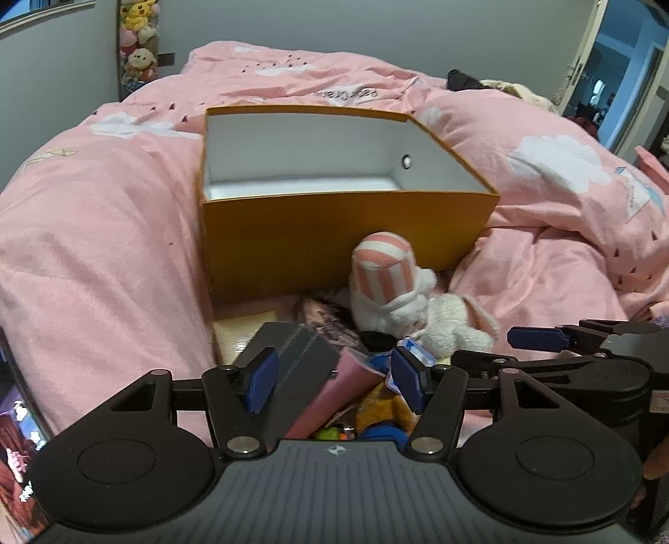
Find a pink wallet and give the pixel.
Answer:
[334,393]

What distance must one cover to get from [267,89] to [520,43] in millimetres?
2128

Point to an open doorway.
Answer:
[619, 71]

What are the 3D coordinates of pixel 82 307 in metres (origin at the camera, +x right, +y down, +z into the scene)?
(-0.134, 0.016, 0.123)

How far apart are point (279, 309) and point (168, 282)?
14.0 cm

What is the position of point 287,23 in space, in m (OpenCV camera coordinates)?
(-0.294, -1.506, 1.377)

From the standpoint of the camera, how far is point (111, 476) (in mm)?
40

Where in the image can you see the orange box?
(343, 234)

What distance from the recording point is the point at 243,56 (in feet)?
2.571

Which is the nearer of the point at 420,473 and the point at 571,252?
the point at 420,473

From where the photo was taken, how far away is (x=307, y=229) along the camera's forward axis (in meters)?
0.244

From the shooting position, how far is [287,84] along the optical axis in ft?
2.080

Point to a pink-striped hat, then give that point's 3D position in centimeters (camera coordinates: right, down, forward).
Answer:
(389, 285), at (4.3, 0.7, 25.8)

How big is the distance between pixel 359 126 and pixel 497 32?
209.3cm

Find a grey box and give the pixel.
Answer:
(292, 356)

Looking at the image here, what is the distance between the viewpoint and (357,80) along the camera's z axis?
681 mm

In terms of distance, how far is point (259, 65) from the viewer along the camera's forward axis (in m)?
0.768

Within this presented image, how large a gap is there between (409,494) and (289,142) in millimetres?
417

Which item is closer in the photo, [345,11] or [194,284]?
[194,284]

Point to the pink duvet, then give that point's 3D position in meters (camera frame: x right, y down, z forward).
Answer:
[104, 234], at (-0.144, -0.026, 0.152)

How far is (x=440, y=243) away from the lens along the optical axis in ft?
1.072

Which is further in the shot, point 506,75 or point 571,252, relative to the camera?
point 506,75

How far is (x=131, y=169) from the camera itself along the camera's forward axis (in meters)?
0.210
